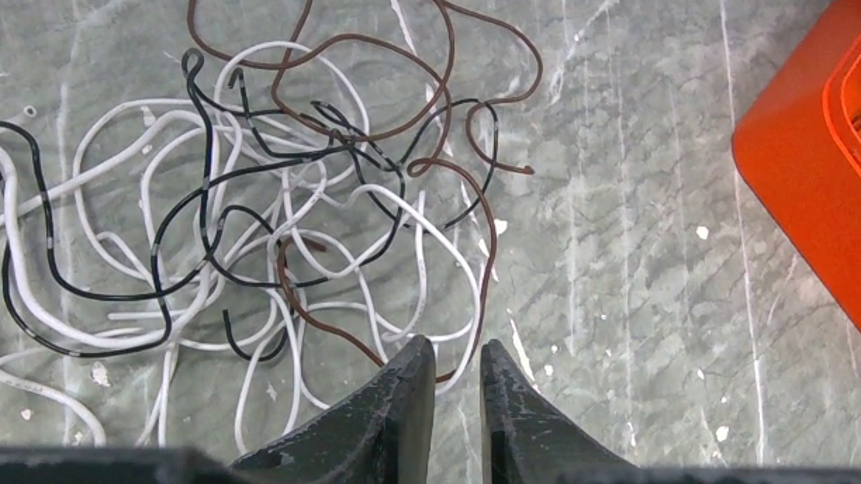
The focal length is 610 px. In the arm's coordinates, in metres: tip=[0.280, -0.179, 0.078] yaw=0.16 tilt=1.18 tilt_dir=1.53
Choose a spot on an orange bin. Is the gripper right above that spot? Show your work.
Orange bin: pixel (802, 176)
Where the gripper would land: (375, 372)
Error right in the picture ≈ 0.196 m
Error up in the picture ≈ 0.100 m
Picture right, in the arm's axes = (cos(yaw), sin(yaw)) = (cos(0.16), sin(0.16)) = (0.987, 0.159)
Picture up, in the arm's axes = (-sin(yaw), cos(yaw)) = (-0.159, 0.987)
Move = error right · picture right + error up · picture up = 0.196 · (0.987, 0.159) + 0.100 · (-0.159, 0.987) = (0.178, 0.130) m
Target = tip + move = (0.280, -0.179) + (0.178, 0.130) = (0.458, -0.049) m
Distance to move = √(0.178² + 0.130²) = 0.220 m
Lined up (within 0.02 m)? 0.220 ≥ 0.02, so no
